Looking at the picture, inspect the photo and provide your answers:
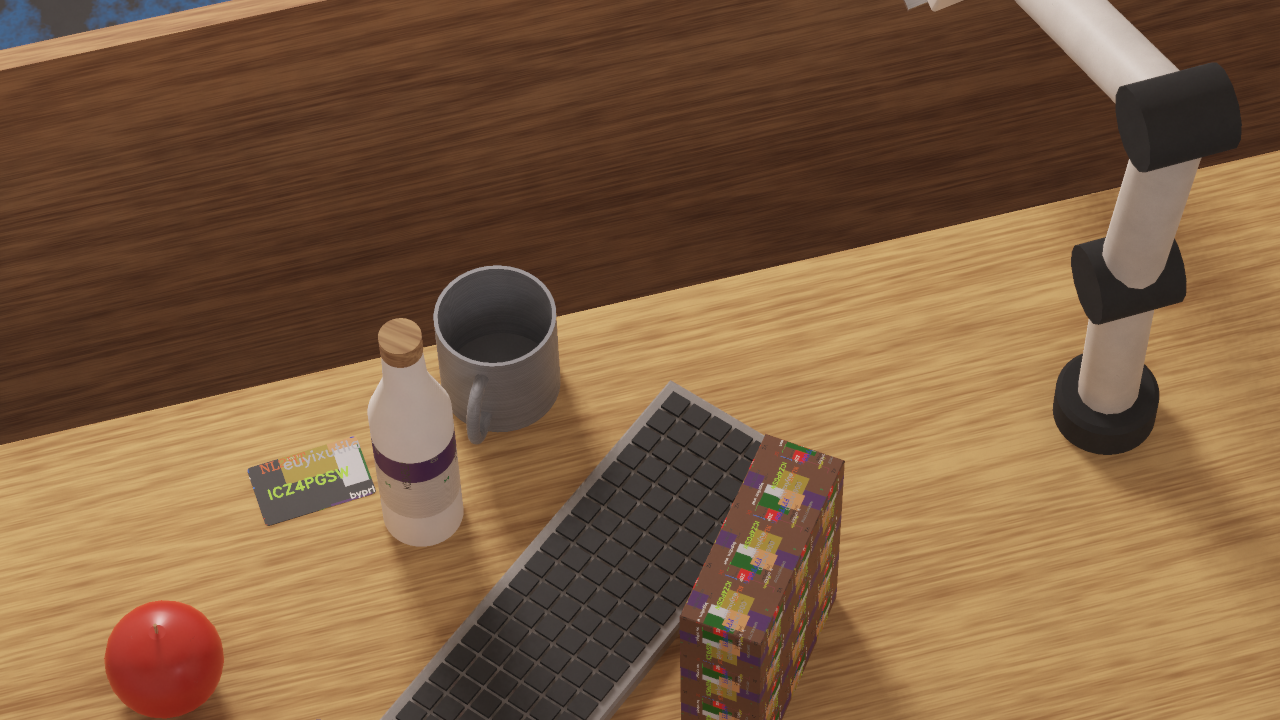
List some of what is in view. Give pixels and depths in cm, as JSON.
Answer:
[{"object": "card", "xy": [311, 481], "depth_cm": 253.4}, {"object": "keyboard", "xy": [596, 578], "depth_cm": 246.4}]

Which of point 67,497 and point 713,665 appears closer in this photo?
point 713,665

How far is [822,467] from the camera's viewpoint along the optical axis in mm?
2312

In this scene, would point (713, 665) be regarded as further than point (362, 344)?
No

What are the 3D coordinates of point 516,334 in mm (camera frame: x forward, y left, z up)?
(2601, 95, 20)

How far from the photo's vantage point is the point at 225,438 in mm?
2557

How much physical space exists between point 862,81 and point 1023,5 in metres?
0.522

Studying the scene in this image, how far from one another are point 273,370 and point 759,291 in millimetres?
568

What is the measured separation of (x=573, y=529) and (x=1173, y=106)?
0.574 meters

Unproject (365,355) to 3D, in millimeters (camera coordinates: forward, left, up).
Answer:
(3024, 245, 4)

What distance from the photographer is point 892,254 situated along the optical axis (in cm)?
264.3

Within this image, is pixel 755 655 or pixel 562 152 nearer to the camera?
pixel 755 655

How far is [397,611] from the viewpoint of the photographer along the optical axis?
247.1cm

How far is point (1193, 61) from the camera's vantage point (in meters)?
2.995

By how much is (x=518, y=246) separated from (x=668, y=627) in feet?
1.967

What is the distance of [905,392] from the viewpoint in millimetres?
2570

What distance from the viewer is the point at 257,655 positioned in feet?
8.045

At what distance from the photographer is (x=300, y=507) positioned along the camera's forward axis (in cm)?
252.1
